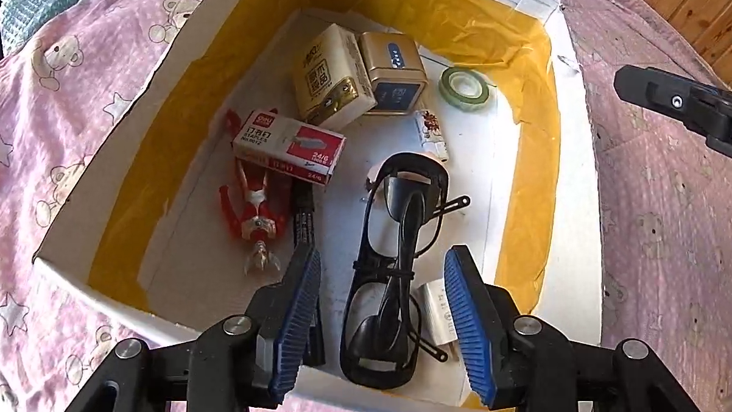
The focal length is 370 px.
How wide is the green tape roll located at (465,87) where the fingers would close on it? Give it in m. Around 0.053 metres, I'd say.
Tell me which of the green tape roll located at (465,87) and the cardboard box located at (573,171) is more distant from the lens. It's the green tape roll.
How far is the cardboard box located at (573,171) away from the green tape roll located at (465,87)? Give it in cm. Best guess: 18.0 centimetres.
